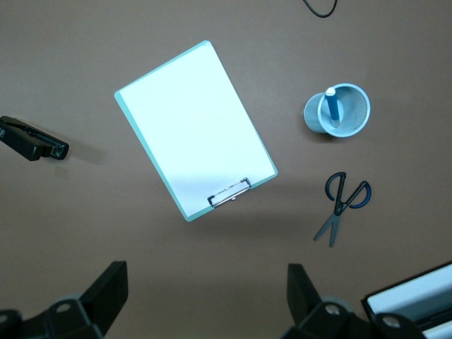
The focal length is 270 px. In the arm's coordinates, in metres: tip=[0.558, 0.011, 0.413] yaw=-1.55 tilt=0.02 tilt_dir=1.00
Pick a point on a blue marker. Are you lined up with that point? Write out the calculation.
Blue marker: pixel (331, 107)
Spot straight below the gripper: (224, 179)
Gap right in the image ~ 0.192 m
Gap up in the image ~ 0.135 m
Image right, in the arm's axes = (cos(yaw), sin(yaw)) = (cos(-1.55), sin(-1.55)) = (0.021, -1.000)
Image up, in the arm's axes = (-sin(yaw), cos(yaw)) = (1.000, 0.021)
Move = gap right * image right + gap up * image up = 0.192 * (0.021, -1.000) + 0.135 * (1.000, 0.021) = (0.139, -0.189) m
Target = tip + move = (0.558, 0.011) + (0.139, -0.189) = (0.697, -0.178) m
Distance to move = sqrt(0.139**2 + (-0.189)**2) = 0.235 m
Lined up (within 0.02 m)? 0.235 >= 0.02, so no
